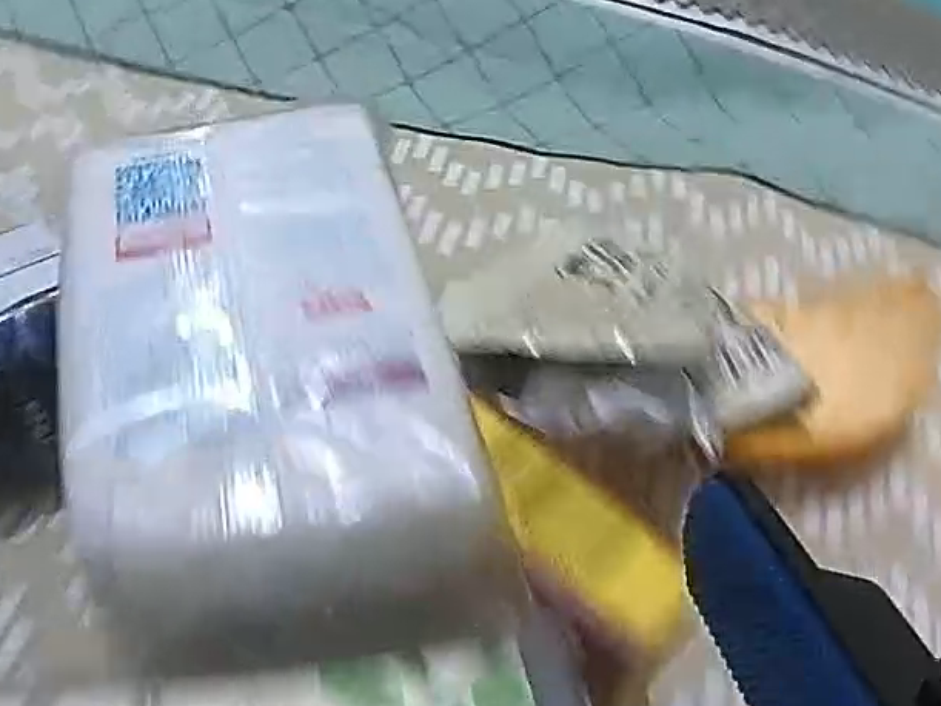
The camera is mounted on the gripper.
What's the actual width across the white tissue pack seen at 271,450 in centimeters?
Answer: 6.0
